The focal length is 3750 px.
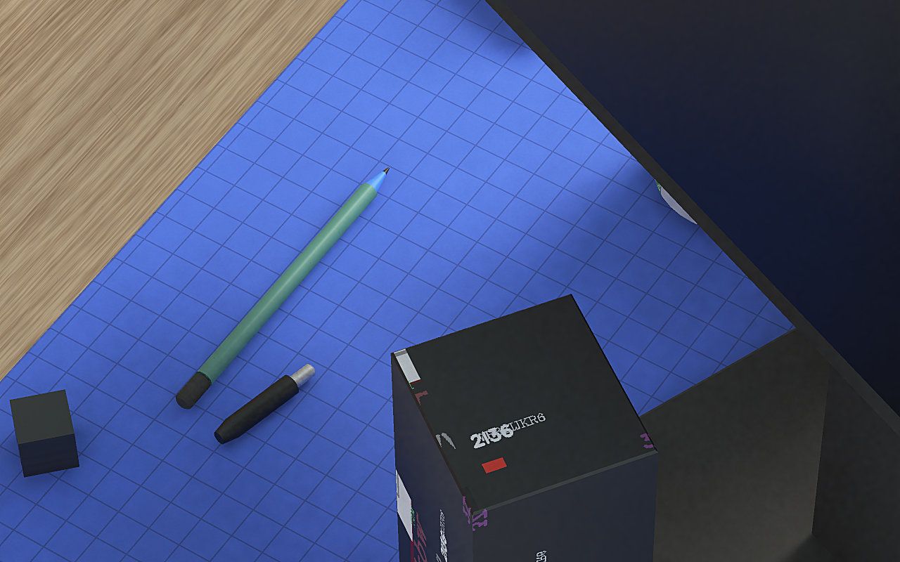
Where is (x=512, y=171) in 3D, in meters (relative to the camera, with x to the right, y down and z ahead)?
(0.026, -0.045, 1.539)

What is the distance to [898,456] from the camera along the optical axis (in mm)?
1318

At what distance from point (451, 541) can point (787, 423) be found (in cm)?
24.4

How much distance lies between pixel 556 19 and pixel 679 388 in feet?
0.58

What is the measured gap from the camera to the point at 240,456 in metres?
1.45

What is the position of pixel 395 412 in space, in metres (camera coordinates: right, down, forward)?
(-0.018, 0.044, 1.261)

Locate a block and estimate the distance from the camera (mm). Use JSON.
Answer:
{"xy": [44, 433], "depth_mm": 1431}

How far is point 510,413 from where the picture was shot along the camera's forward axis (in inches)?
48.13

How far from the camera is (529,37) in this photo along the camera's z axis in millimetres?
1398

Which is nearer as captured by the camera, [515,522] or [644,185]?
[515,522]

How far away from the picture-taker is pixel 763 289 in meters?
1.33

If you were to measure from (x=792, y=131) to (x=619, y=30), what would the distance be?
0.338 ft

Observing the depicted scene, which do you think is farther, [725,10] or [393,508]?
[393,508]

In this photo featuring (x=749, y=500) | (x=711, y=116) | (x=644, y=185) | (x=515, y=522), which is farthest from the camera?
(x=644, y=185)

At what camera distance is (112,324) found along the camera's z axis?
4.894ft

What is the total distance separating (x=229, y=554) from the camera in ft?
4.66

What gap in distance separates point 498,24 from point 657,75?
280 millimetres

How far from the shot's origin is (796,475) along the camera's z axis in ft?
4.69
